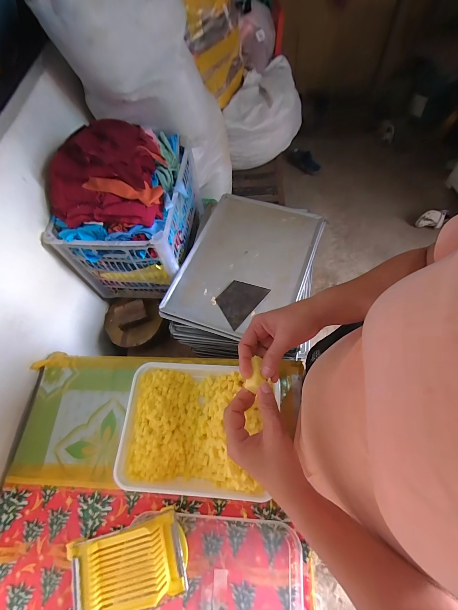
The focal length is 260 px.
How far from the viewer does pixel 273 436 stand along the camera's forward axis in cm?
28.0

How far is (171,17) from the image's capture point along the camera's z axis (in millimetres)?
615

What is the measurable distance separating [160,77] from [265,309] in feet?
2.060

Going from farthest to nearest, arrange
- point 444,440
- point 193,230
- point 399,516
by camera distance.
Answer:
point 193,230 → point 399,516 → point 444,440

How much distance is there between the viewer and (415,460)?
0.576ft

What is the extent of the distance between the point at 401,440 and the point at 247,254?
2.009 feet

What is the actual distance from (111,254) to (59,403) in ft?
1.194

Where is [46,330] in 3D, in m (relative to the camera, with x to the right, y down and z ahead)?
(-0.448, 0.067, 0.677)

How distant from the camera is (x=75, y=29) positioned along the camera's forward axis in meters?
0.564

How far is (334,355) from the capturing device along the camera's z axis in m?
0.355

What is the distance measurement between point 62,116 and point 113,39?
0.228m

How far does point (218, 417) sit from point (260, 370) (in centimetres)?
23.2

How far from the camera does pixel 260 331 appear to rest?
34.2 centimetres

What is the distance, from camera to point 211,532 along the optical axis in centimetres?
45.9

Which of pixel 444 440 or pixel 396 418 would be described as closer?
pixel 444 440

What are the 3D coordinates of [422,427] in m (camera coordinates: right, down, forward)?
(0.141, 0.090, 0.180)

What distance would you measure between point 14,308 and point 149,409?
0.366 meters

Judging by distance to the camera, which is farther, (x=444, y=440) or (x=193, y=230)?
(x=193, y=230)

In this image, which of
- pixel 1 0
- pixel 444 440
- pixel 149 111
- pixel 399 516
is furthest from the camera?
pixel 149 111

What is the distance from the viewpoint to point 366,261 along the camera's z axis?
1.586 metres

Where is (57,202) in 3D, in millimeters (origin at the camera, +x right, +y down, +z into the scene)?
(-387, -230, 643)

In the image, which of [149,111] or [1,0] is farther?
[149,111]

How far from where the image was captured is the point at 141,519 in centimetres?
46.3
